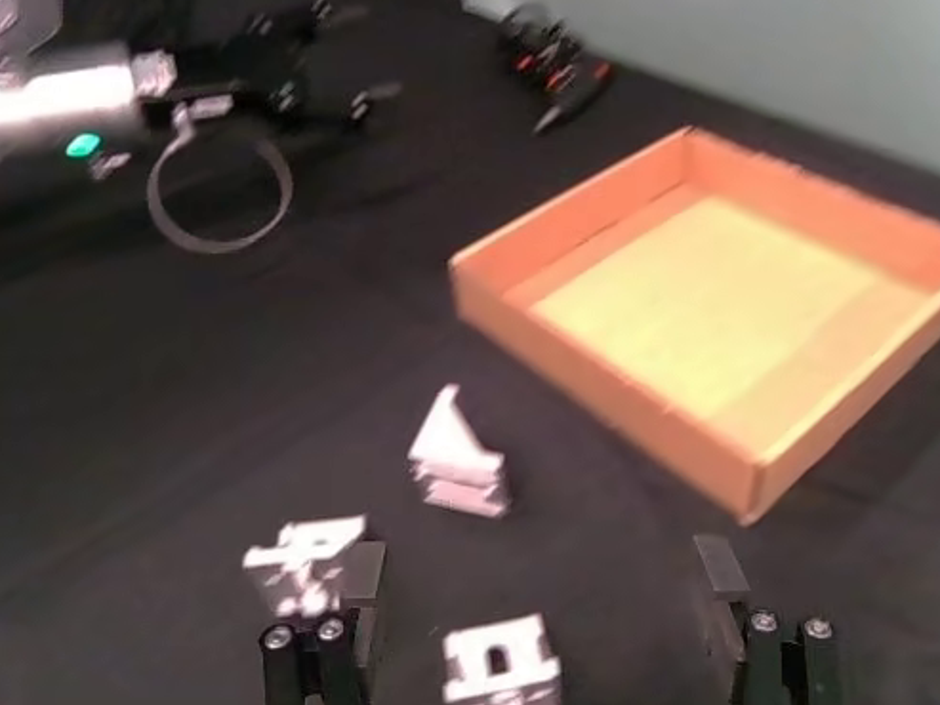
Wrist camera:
Find the distance between the box and the camera. Report lengths in centimeters. Return JSON. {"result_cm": 43.2}
To pick up the box, how wide is it across, in centimeters? Return JSON. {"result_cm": 20.5}
